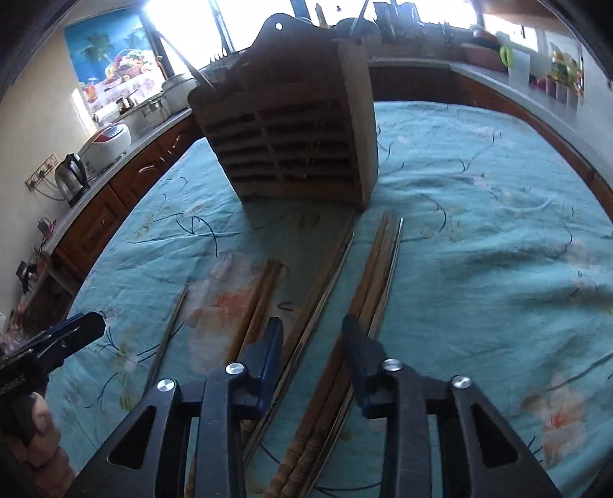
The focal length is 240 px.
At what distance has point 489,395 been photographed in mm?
84

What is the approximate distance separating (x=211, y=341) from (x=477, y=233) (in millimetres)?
211

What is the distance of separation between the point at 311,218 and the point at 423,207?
0.319 feet

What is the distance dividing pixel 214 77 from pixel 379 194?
0.600 ft

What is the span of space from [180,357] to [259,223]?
0.443 feet

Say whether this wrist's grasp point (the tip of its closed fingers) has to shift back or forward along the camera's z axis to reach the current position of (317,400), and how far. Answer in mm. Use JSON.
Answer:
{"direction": "back", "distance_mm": 20}

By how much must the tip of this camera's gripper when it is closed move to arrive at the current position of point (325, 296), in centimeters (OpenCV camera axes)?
(0.8, -1.5, 1.9)

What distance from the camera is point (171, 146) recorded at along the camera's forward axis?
3.273 feet

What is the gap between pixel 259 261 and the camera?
0.18m

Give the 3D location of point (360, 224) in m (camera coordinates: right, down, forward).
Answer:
(0.039, -0.030, 0.183)

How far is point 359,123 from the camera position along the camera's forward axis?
14.2 cm

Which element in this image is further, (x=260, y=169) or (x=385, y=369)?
(x=260, y=169)

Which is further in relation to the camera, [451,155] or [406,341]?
[451,155]

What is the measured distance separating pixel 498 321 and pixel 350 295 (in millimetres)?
98

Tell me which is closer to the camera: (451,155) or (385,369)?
(385,369)

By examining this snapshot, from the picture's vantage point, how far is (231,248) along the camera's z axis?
0.659ft

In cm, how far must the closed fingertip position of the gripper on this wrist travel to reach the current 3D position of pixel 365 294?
3.9

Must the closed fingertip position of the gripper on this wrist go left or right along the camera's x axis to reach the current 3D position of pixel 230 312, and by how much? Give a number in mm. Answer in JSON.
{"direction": "left", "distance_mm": 59}

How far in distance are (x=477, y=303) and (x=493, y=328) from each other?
0.063 feet

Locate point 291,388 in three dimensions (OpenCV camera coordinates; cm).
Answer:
(-1.1, 6.9, 11.7)

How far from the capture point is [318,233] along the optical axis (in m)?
0.19

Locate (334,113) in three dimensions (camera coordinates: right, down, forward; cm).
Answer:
(1.5, -9.8, 13.2)

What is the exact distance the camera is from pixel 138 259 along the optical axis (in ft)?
0.77

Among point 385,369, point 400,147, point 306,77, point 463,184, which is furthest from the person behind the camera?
point 400,147

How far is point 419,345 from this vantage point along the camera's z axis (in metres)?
0.12

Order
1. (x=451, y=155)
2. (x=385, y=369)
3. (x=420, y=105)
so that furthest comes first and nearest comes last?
1. (x=420, y=105)
2. (x=451, y=155)
3. (x=385, y=369)

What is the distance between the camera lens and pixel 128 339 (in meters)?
0.16
